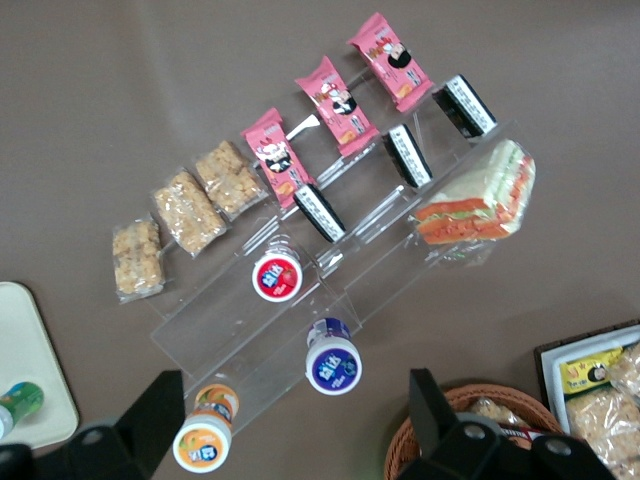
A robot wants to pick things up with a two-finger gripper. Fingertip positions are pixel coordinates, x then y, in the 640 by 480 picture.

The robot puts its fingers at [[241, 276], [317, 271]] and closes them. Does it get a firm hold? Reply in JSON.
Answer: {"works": true}

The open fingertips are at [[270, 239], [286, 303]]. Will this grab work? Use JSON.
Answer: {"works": true}

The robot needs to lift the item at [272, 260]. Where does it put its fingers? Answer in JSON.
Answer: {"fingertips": [[248, 261], [309, 283]]}

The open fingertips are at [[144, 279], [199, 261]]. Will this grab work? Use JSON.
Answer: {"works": false, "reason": "finger_hits_object"}

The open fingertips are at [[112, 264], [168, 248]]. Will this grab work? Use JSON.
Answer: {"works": true}

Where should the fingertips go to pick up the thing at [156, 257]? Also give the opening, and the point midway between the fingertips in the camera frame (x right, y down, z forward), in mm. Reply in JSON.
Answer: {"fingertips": [[112, 264], [168, 251]], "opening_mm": 85, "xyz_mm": [-268, 25, 558]}

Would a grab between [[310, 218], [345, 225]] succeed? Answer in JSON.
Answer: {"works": false, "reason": "finger_hits_object"}

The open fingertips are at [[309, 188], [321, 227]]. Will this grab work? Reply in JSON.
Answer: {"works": false, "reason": "too_narrow"}

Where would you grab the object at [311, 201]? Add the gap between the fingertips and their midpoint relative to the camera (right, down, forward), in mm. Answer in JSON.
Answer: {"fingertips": [[303, 225], [336, 200]], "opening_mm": 51, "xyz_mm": [-6, -33, 470]}

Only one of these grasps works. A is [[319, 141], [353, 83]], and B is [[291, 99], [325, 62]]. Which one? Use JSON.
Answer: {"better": "A", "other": "off_balance"}

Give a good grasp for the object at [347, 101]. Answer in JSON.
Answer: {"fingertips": [[317, 128], [357, 98]]}

